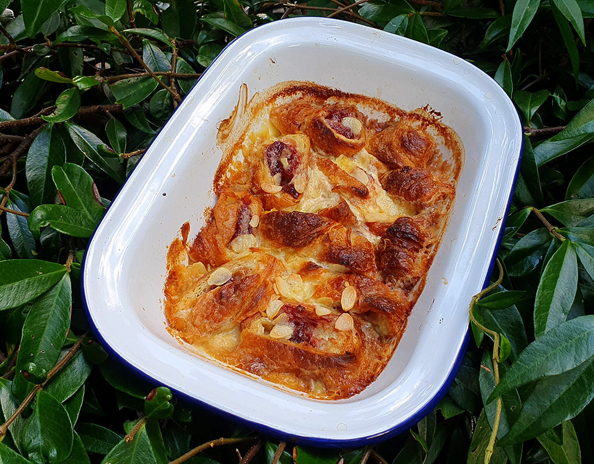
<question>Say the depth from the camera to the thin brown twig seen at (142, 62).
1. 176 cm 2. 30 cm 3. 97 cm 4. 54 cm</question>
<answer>4.</answer>
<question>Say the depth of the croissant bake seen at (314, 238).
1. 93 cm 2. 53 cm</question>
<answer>2.</answer>
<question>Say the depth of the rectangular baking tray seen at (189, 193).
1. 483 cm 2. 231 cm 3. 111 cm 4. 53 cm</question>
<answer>4.</answer>
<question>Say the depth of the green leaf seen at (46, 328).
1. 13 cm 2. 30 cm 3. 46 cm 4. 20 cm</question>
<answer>3.</answer>
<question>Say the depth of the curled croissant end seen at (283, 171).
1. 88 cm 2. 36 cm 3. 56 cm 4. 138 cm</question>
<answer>3.</answer>
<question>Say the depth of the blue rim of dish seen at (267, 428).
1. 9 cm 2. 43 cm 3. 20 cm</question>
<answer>2.</answer>
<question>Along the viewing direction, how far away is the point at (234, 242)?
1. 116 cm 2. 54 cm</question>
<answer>2.</answer>
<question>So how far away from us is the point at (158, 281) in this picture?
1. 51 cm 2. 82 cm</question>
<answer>1.</answer>
